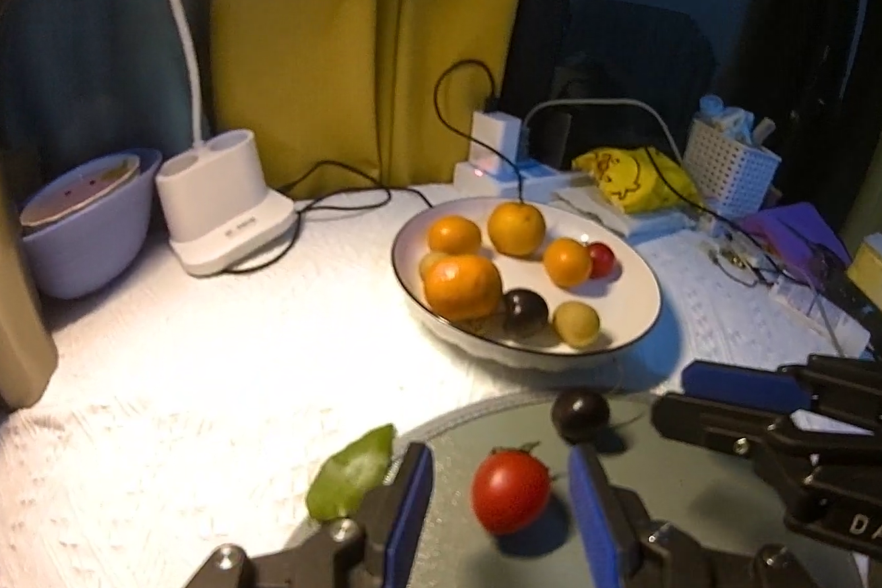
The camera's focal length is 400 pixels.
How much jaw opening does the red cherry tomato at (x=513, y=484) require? Approximately 3.0 cm
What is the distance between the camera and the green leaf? Approximately 16.4 cm
